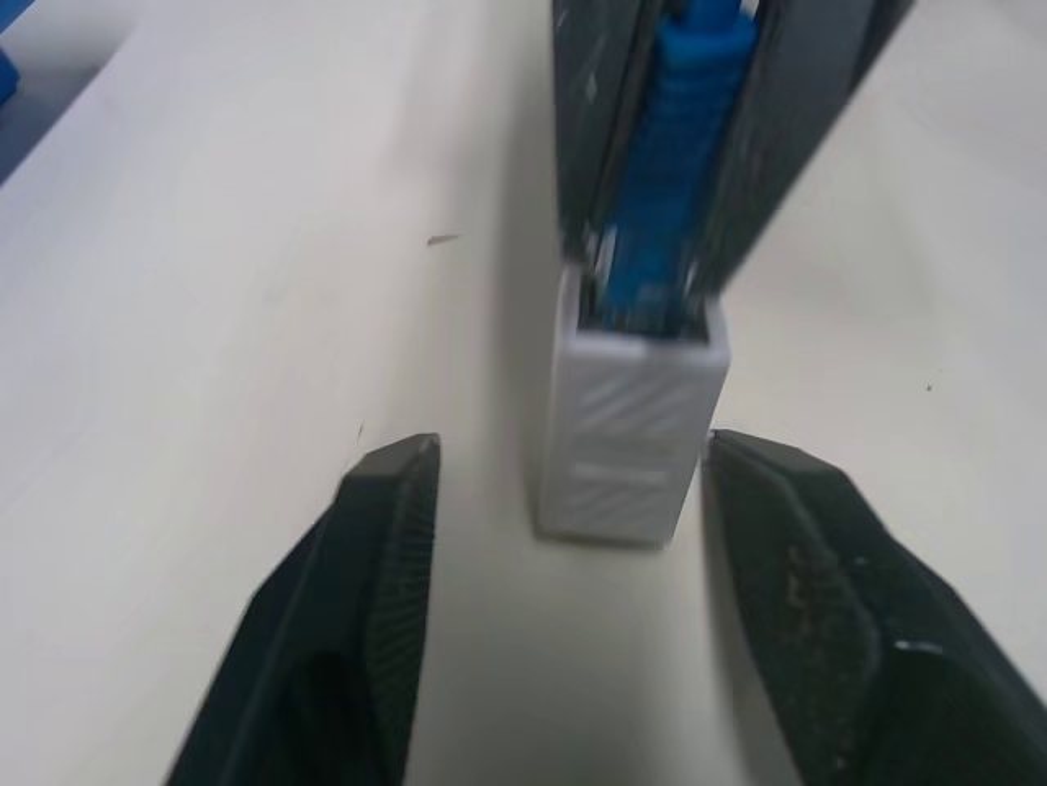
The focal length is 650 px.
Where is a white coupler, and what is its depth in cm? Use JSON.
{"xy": [630, 429], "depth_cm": 8.2}
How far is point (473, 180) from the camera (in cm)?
15.2
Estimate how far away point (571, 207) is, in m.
0.07
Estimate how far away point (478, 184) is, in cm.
15.1
